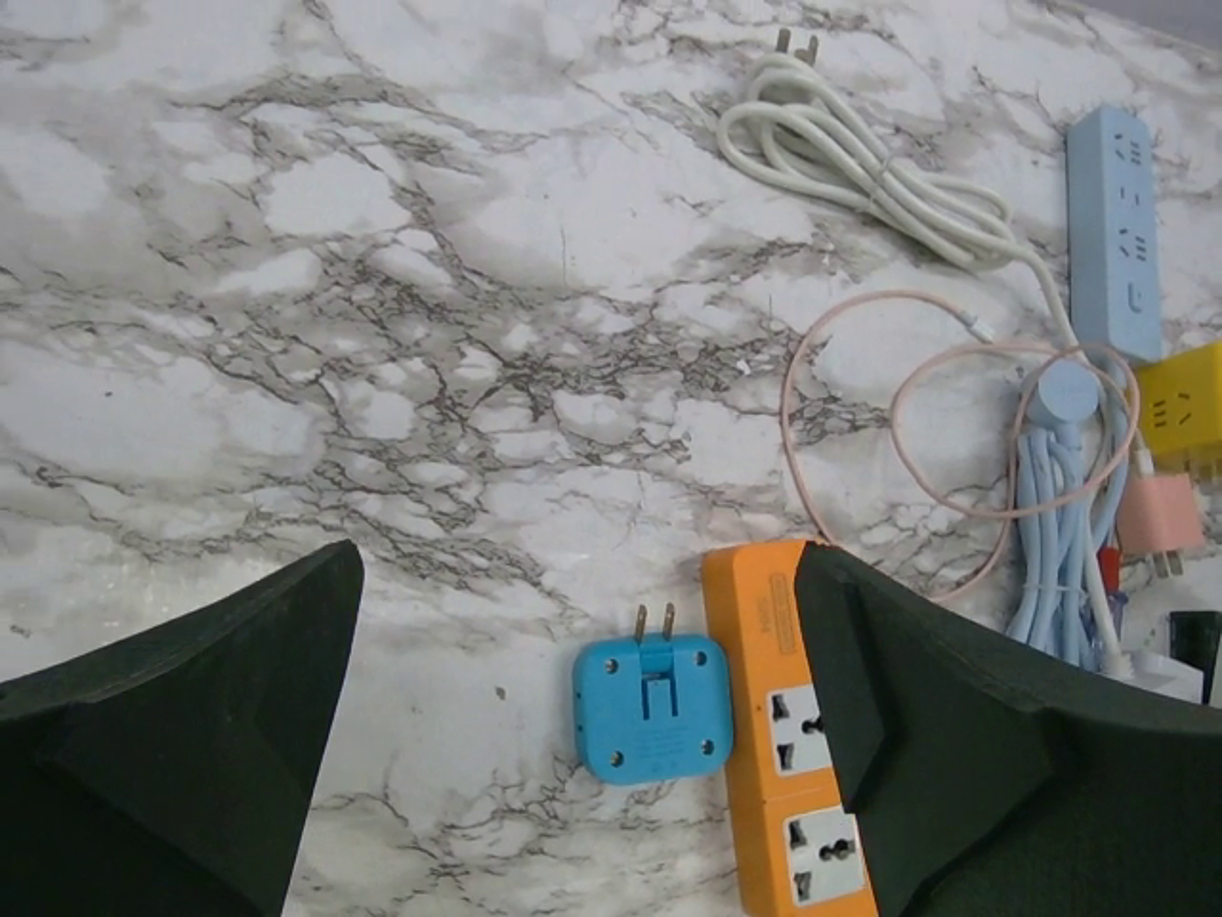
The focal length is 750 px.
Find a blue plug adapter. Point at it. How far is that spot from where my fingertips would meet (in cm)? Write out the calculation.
Where the fingertips would meet: at (583, 562), depth: about 14.9 cm
Blue plug adapter: at (652, 692), depth: about 30.6 cm
Forward = object depth - fingertip depth = 30.6 - 14.9 = 15.7 cm
Right of the fingertips: about 2.1 cm
Down from the fingertips: about 7.3 cm
Total distance = sqrt(forward^2 + right^2 + down^2) = sqrt(15.7^2 + 2.1^2 + 7.3^2) = 17.4 cm
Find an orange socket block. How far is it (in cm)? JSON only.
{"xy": [795, 839], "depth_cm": 30.1}
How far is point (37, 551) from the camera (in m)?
0.259
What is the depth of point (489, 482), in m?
0.317
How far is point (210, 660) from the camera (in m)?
0.095
